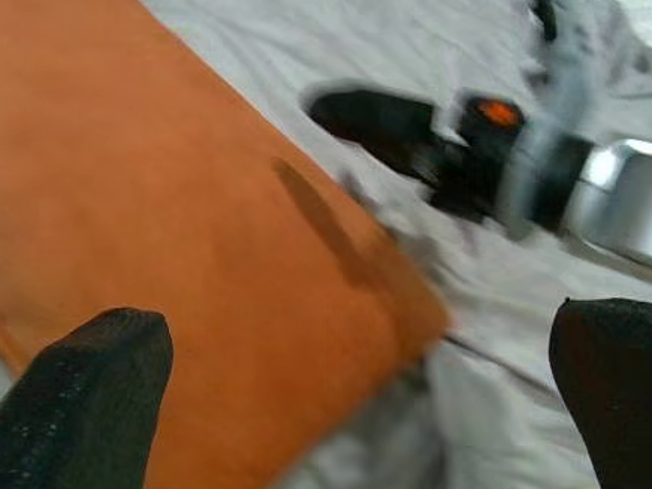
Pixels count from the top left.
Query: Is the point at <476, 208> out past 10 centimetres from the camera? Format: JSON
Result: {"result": true}
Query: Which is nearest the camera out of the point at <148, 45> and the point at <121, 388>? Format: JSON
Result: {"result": "point at <121, 388>"}
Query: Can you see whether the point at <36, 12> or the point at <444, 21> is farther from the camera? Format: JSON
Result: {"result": "point at <444, 21>"}
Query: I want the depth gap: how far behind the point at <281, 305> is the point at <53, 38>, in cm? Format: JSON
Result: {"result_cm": 6}
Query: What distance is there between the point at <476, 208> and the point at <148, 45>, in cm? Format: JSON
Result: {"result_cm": 23}
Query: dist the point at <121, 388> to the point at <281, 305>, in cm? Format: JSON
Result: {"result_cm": 22}
